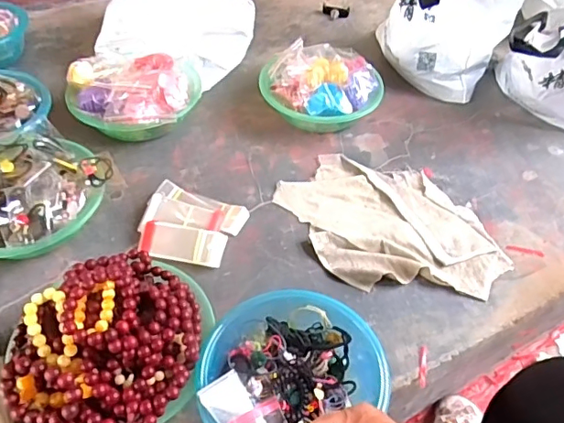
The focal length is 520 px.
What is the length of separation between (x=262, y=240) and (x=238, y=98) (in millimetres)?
381

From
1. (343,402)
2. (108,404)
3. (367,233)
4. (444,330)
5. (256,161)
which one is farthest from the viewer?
(256,161)

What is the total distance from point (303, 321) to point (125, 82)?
542 mm

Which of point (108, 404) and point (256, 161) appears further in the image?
point (256, 161)

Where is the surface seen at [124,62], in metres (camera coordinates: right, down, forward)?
(-0.297, -0.282, 0.996)

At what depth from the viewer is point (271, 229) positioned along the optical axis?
2.801ft

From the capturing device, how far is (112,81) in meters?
0.958

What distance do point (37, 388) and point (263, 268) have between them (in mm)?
343

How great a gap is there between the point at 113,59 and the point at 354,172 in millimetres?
501

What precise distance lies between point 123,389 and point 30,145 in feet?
1.451

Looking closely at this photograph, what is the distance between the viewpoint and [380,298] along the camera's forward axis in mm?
780

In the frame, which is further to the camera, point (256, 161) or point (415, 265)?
point (256, 161)

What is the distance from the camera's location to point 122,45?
3.493ft

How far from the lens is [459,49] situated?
43.47 inches

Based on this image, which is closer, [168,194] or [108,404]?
[108,404]

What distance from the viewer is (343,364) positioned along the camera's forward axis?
680 millimetres

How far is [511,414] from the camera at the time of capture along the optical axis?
1.420ft

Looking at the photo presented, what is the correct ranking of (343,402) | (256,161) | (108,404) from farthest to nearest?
1. (256,161)
2. (343,402)
3. (108,404)

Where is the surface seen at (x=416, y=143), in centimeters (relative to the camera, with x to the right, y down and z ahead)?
(27.0, -13.7, 102.8)

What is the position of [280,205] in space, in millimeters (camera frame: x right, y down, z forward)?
(-2, -10, 888)

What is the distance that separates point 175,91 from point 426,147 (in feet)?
1.621

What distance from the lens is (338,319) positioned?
67.8 centimetres

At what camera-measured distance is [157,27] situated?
3.679 feet
